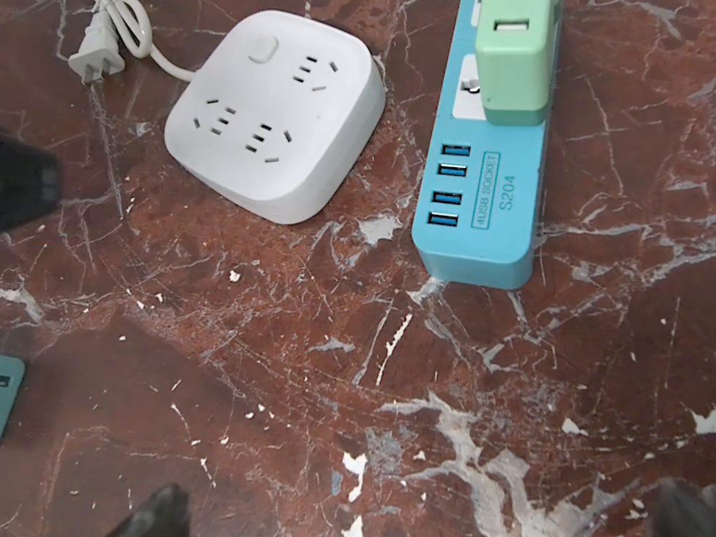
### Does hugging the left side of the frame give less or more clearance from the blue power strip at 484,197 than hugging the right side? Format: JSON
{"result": "more"}

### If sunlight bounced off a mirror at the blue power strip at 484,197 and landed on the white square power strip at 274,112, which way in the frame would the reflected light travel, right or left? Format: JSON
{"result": "left"}

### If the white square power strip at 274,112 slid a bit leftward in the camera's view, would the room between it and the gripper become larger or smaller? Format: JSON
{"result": "larger"}

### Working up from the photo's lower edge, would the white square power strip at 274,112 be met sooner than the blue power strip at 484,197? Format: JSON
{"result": "no"}

